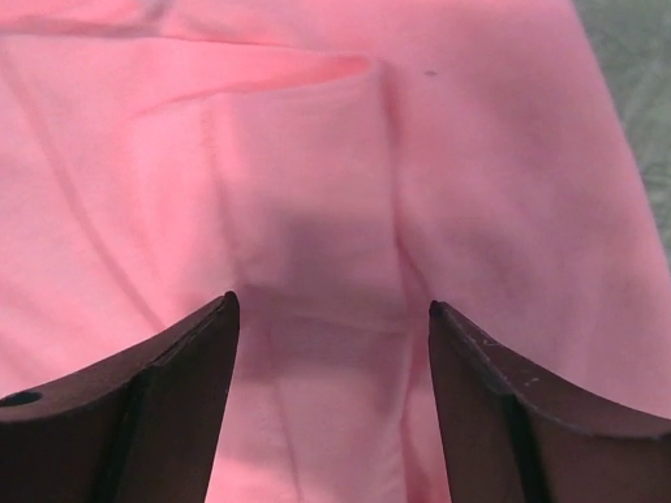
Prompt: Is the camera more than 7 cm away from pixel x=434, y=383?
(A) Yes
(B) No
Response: A

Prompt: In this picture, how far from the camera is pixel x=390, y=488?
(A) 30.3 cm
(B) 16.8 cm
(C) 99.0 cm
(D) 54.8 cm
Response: B

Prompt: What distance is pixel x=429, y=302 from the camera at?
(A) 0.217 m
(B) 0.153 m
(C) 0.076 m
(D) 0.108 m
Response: B

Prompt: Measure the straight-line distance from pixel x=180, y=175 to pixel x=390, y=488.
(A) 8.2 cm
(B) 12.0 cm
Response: B

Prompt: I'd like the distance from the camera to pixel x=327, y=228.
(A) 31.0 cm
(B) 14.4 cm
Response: B

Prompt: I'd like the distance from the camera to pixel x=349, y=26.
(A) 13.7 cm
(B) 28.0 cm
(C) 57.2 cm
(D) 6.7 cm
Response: A

